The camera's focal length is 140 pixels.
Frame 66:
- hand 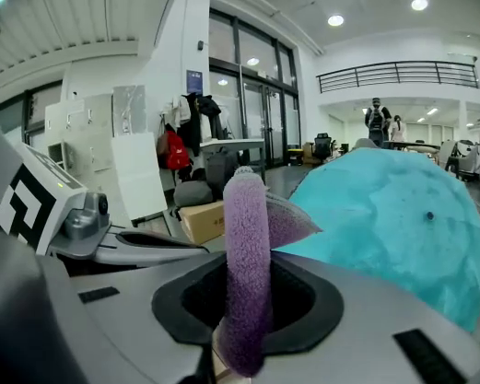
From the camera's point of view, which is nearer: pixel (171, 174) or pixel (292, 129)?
pixel (171, 174)
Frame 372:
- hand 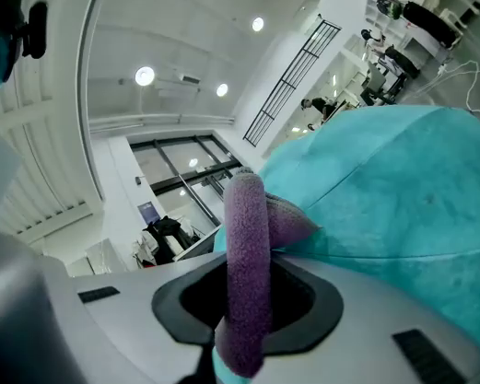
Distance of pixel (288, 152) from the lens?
28 cm
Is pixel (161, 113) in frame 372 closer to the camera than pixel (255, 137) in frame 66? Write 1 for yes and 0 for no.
0
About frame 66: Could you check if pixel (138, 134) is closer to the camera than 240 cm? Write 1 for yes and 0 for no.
1
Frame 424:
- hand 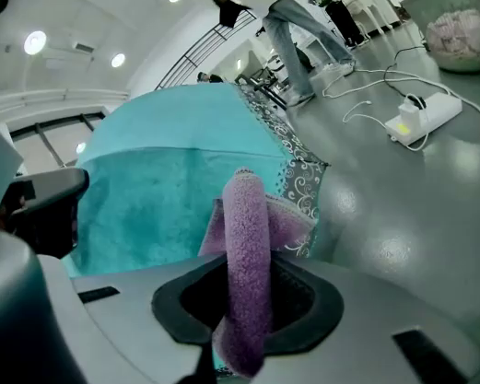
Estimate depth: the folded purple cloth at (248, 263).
8 cm
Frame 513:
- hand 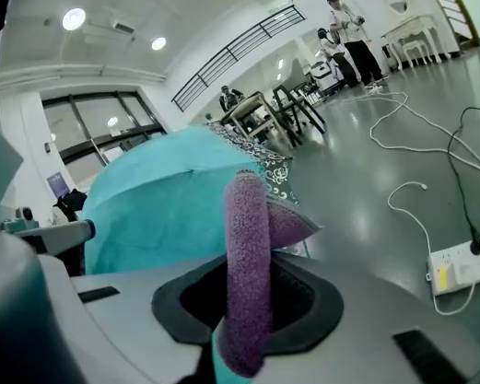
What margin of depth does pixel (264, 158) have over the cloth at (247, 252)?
19 cm
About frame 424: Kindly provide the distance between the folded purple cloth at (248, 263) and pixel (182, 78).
650 cm
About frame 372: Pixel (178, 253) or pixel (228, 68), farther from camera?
pixel (228, 68)
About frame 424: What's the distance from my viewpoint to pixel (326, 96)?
79 cm
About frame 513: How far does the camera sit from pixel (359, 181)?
50 cm
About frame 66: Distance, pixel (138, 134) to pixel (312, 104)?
550 cm
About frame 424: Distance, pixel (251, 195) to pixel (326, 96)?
118 cm
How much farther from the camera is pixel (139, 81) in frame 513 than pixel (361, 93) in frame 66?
67 cm
